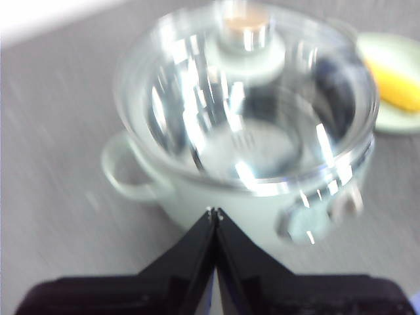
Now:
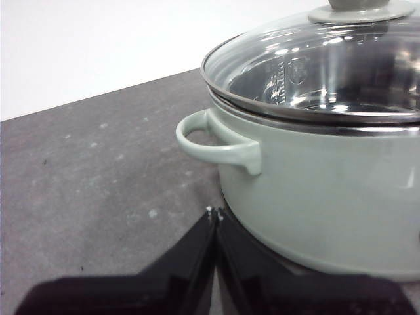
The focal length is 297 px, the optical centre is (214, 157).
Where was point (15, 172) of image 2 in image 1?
out of view
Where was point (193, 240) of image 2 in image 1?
on the gripper
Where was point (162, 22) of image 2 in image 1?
out of view
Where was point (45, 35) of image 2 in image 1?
out of view
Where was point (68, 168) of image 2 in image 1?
out of view
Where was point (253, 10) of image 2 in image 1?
out of view
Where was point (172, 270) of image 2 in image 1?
on the gripper
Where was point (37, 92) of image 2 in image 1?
out of view
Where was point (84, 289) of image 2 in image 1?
on the gripper
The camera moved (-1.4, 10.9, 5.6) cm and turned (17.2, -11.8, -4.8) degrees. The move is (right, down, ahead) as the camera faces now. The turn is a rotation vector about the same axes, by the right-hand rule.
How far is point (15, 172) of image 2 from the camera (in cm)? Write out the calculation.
In image 1: out of view, so can't triangulate
Depth ≈ 47.1 cm
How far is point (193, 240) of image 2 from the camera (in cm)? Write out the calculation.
In image 1: it moves with the camera, so can't triangulate
Depth ≈ 9.9 cm
